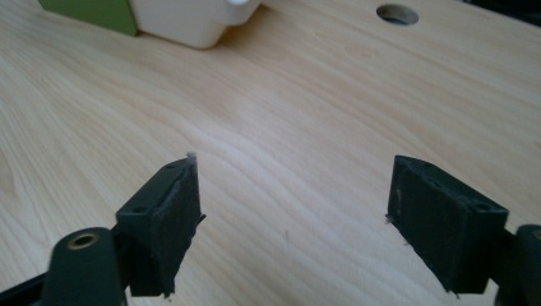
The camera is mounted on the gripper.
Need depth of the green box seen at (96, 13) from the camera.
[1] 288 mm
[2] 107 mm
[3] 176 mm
1
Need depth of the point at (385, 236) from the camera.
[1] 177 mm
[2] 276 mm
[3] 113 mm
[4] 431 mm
1
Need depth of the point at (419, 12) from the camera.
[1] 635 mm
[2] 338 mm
2
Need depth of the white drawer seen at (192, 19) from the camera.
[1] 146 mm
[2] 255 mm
2
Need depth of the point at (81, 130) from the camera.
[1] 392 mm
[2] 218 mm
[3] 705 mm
2
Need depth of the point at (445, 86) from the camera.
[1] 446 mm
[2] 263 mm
2
